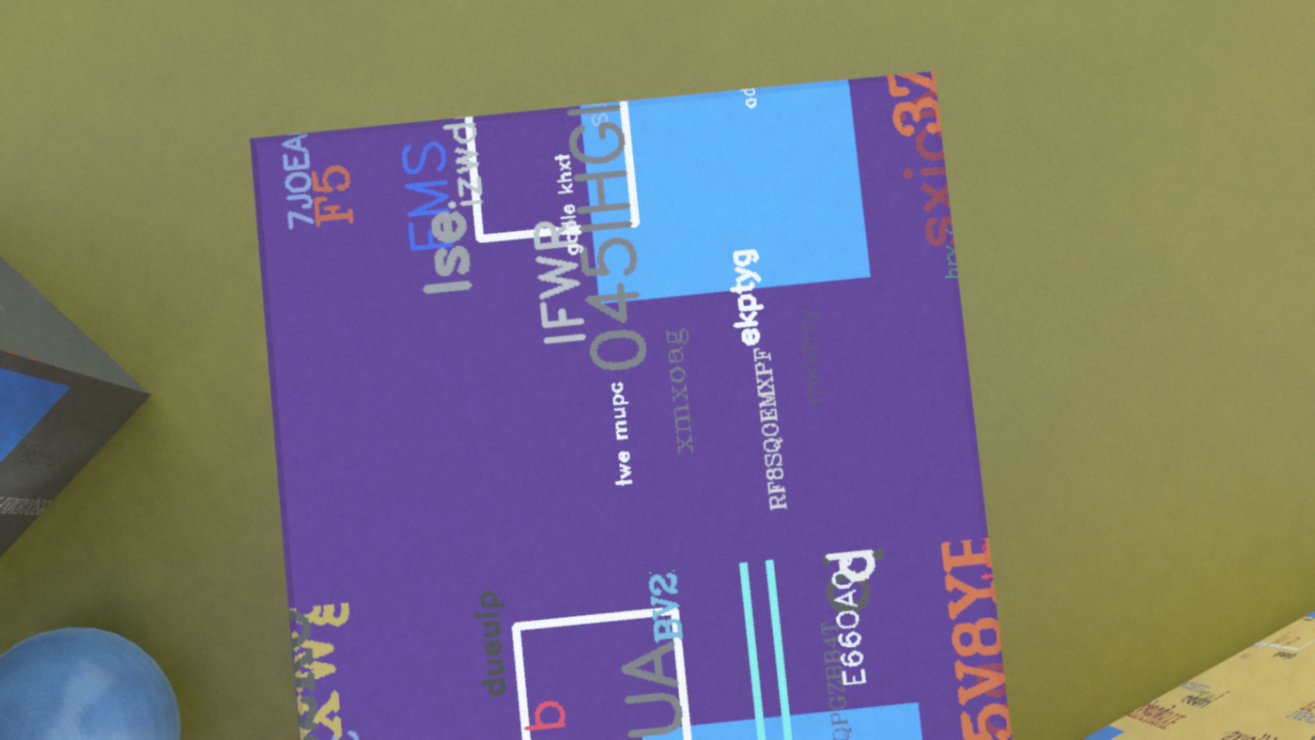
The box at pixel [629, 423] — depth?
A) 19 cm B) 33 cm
A) 19 cm
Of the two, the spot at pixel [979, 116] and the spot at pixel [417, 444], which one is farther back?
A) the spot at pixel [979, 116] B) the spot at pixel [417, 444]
A) the spot at pixel [979, 116]
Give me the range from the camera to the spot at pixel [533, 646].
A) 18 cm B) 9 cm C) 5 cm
A) 18 cm
